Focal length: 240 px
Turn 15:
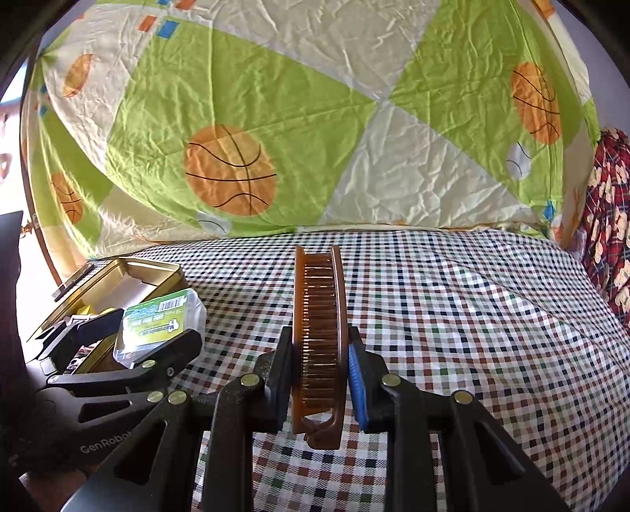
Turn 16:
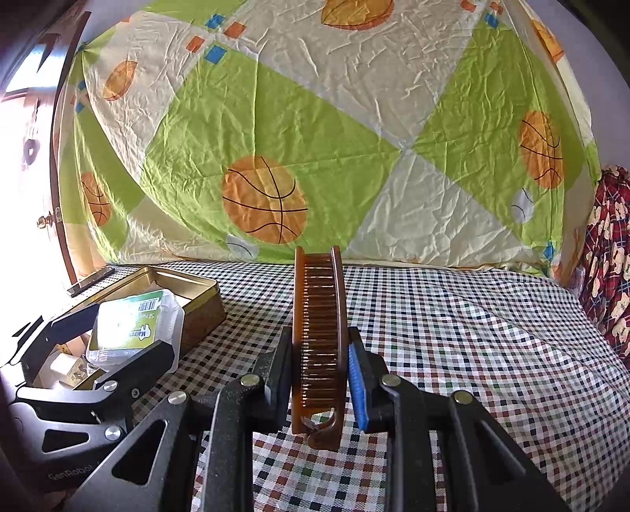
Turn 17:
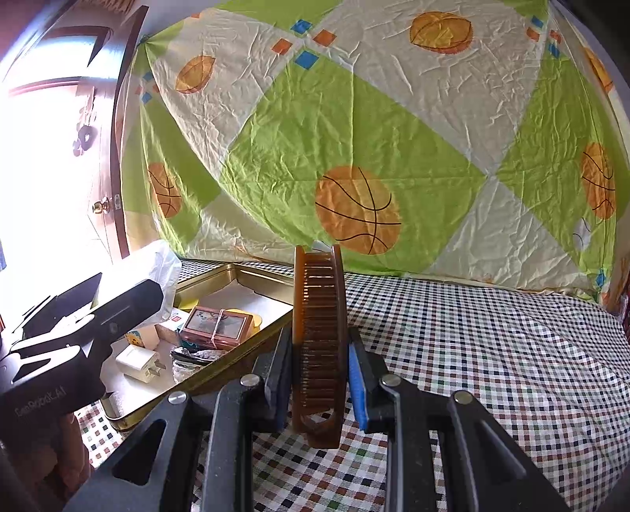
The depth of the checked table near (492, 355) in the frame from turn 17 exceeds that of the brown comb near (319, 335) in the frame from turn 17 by 11.5 centimeters.
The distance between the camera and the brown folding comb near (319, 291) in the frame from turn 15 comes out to 11.3 centimeters.
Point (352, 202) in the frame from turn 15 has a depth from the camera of 35.3 centimeters.
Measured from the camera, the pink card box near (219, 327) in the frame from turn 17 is 22.4 centimeters away.
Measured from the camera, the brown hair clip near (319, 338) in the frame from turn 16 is 10.5 centimeters away.
